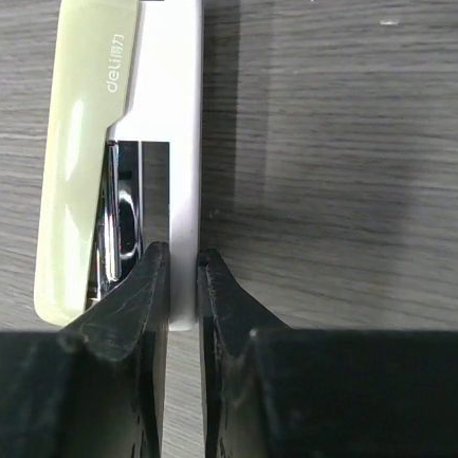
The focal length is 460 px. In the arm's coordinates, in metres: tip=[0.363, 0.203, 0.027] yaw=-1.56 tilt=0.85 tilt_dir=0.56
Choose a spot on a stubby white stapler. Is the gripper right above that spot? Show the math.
Stubby white stapler: pixel (127, 51)
Going straight down, the gripper lands at: (206, 246)
Gap right in the image ≈ -0.004 m
Gap up in the image ≈ 0.063 m
Image right, in the arm's axes = (cos(yaw), sin(yaw)) = (cos(-1.56), sin(-1.56)) = (0.011, -1.000)
Image up, in the arm's axes = (-sin(yaw), cos(yaw)) = (1.000, 0.011)
Move = gap right · image right + gap up · image up = -0.004 · (0.011, -1.000) + 0.063 · (1.000, 0.011) = (0.063, 0.005) m
New position = tip + move = (0.363, 0.203) + (0.063, 0.005) = (0.426, 0.208) m
Length of the move = √(0.063² + 0.005²) = 0.063 m
Lined up (within 0.02 m)? 0.063 ≥ 0.02, so no
